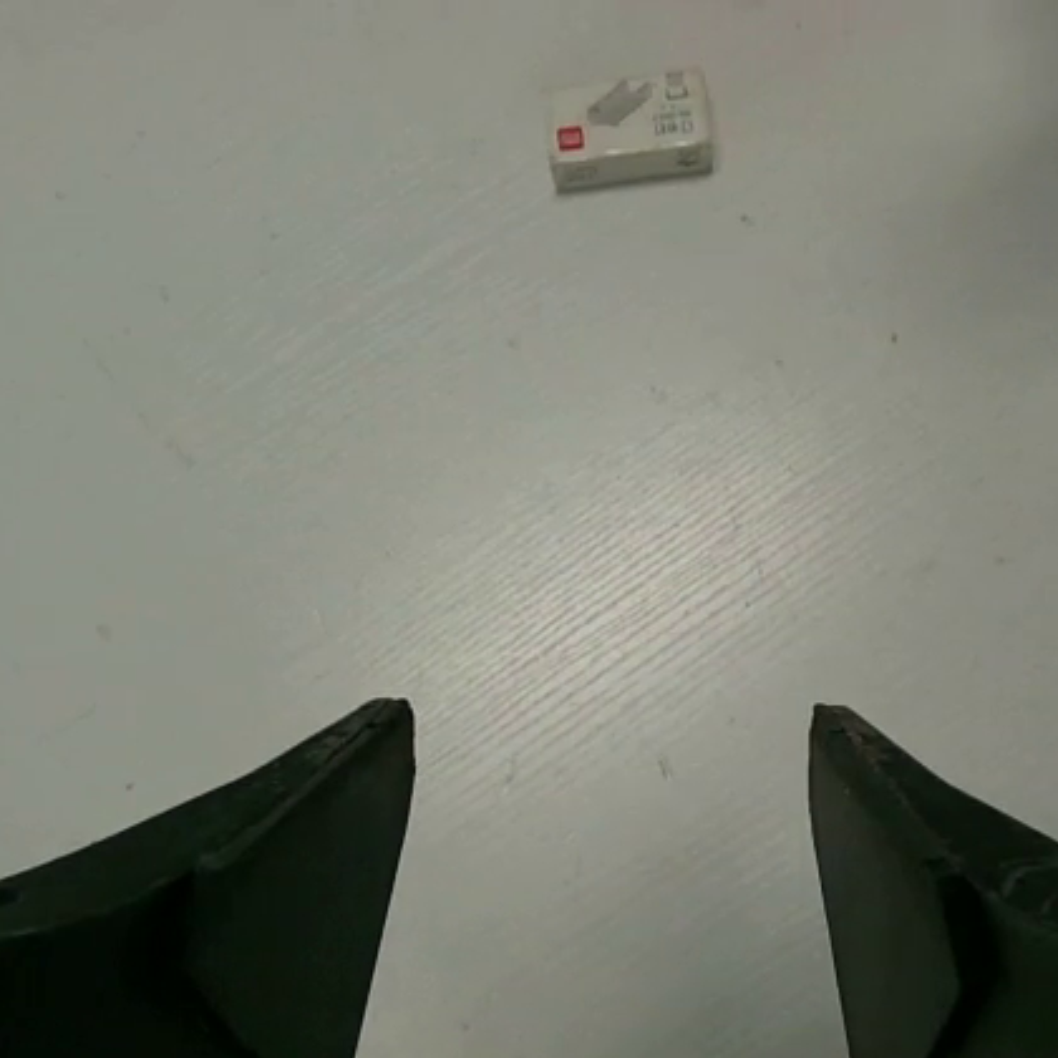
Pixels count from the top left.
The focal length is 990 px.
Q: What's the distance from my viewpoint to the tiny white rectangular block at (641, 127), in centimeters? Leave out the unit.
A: 33.1
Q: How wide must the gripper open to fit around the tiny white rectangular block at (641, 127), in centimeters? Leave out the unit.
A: 3.3
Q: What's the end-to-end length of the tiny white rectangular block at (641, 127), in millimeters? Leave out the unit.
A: 55
